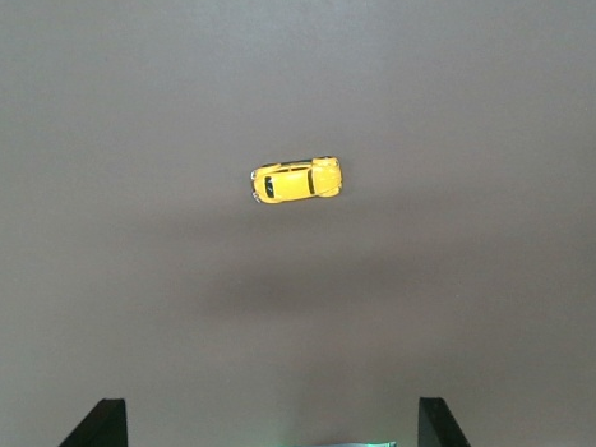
In camera coordinates, point 255,221 has a depth of 24.8in.
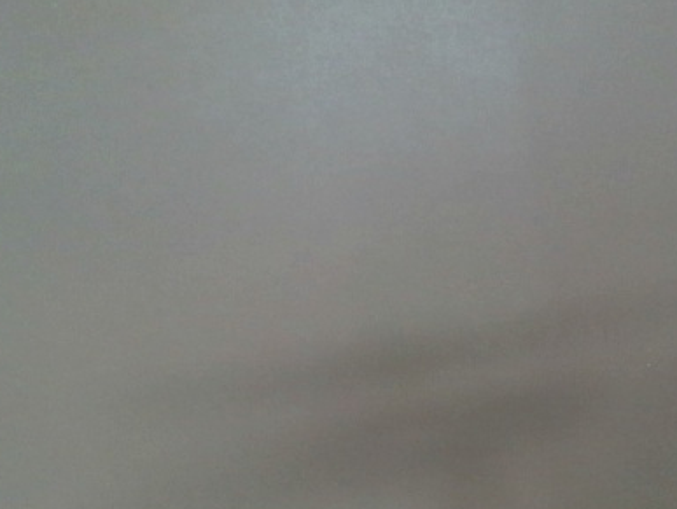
In camera coordinates, point 221,326 has a depth of 25.9in.
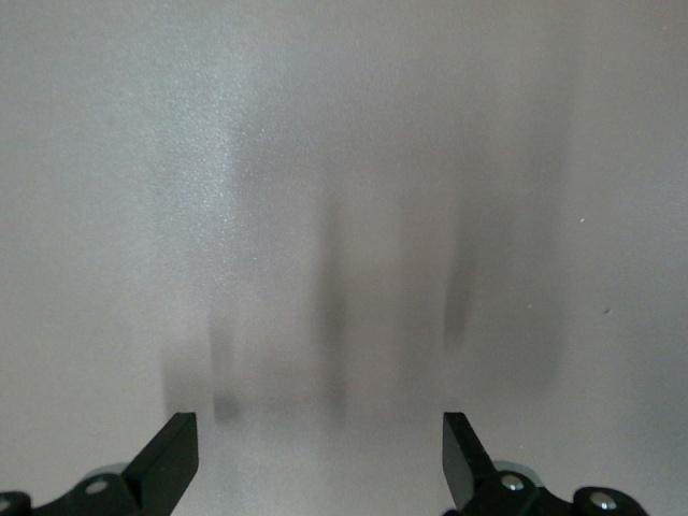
In camera coordinates, point 631,460 has a depth of 7.1in.
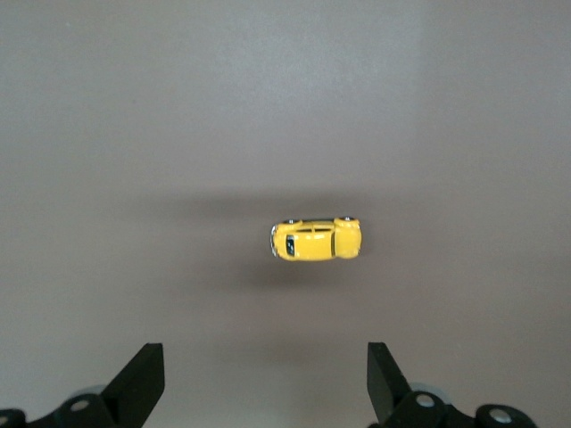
In camera coordinates, point 466,143 has a depth of 15.9in.
